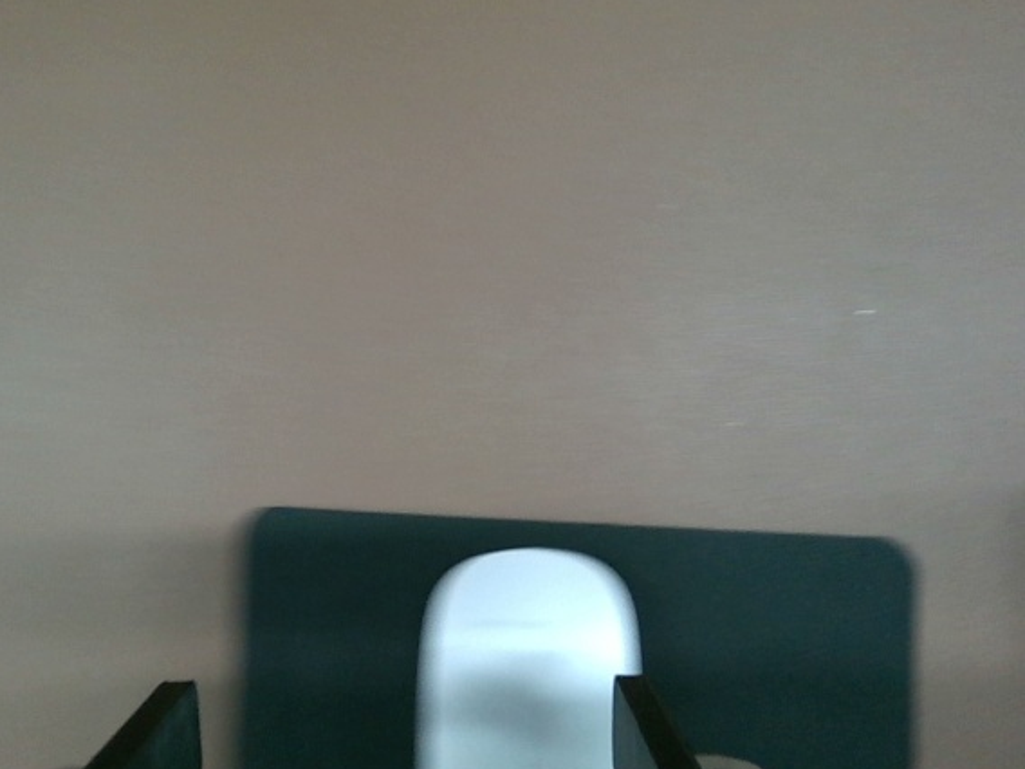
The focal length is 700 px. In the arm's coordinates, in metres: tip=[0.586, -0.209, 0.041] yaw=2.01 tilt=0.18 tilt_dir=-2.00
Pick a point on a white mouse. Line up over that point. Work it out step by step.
White mouse: pixel (524, 690)
Going straight down, the gripper lands at: (434, 644)
Error right in the image ≈ 0.026 m
Error up in the image ≈ -0.012 m
Image right, in the arm's axes = (cos(yaw), sin(yaw)) = (cos(2.01), sin(2.01)) = (-0.425, 0.905)
Image up, in the arm's axes = (-sin(yaw), cos(yaw)) = (-0.905, -0.425)
Move = error right × image right + error up × image up = 0.026 × (-0.425, 0.905) + (-0.012) × (-0.905, -0.425) = (0.000, 0.029) m
Target = tip + move = (0.586, -0.209) + (0.000, 0.029) = (0.586, -0.180) m
Distance to move = √(0.000² + 0.029²) = 0.029 m
Already lined up (within 0.02 m)? 0.029 ≥ 0.02, so no
